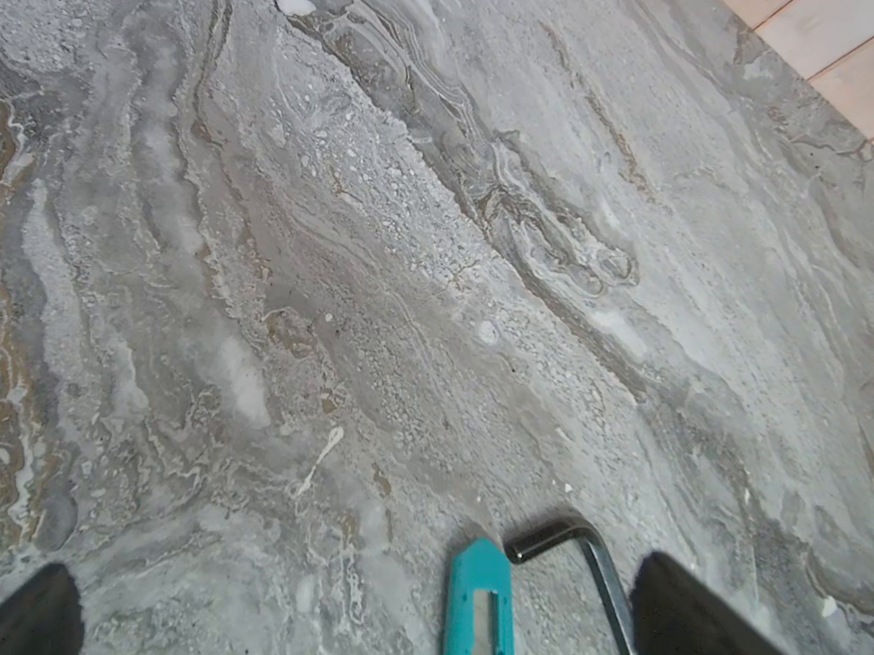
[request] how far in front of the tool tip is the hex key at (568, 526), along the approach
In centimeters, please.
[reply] 10.6cm
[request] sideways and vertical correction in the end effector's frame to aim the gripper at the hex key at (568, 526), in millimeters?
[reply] 93mm to the right / 112mm down
